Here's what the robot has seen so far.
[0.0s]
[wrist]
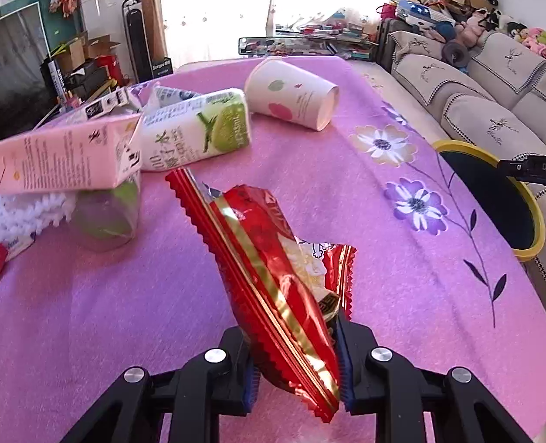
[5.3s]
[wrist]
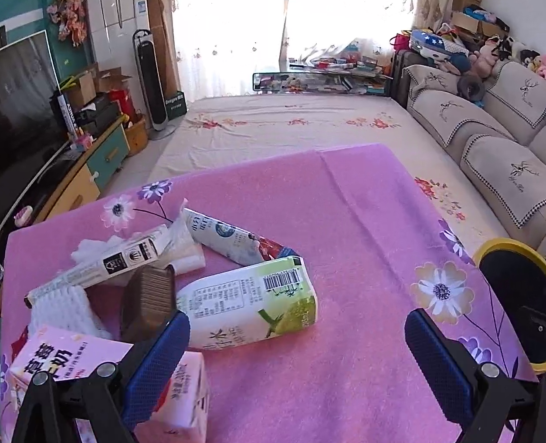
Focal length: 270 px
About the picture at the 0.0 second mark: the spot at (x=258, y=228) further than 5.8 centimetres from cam yes
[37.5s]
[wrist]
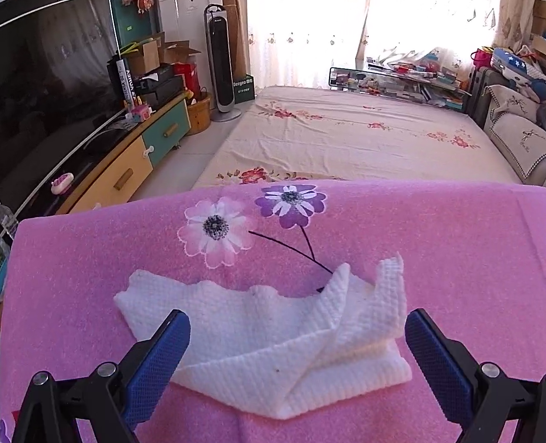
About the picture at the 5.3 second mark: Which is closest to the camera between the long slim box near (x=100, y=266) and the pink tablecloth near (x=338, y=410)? the pink tablecloth
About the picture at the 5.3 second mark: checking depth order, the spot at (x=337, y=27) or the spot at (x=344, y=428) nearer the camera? the spot at (x=344, y=428)
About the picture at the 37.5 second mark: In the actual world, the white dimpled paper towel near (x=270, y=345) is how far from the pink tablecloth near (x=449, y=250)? approx. 13.6 centimetres
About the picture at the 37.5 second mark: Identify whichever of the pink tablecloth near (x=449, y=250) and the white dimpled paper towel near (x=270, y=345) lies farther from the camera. the pink tablecloth
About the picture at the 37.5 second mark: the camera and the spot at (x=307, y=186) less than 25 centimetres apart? yes
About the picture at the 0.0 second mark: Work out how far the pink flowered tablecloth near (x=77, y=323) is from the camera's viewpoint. approx. 14.1 centimetres
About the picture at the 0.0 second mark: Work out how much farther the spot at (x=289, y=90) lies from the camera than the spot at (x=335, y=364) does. approx. 16.9 centimetres
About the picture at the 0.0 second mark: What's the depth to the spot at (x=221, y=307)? approx. 15.3 centimetres
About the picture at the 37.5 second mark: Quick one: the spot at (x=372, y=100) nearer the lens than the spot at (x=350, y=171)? no
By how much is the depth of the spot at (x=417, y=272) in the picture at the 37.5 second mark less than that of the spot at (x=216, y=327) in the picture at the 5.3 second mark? 2.7 centimetres
